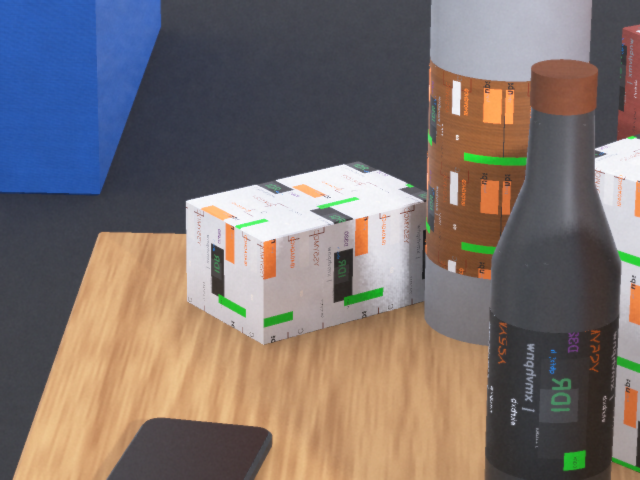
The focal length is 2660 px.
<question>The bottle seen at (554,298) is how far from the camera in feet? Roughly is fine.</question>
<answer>I'd say 4 feet.</answer>
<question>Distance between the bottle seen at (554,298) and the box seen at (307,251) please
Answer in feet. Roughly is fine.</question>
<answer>That's roughly 1 foot.</answer>
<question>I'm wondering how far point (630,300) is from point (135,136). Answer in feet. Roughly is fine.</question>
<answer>10 feet or so.</answer>
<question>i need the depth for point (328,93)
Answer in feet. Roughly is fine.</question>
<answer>About 14 feet from the camera.</answer>
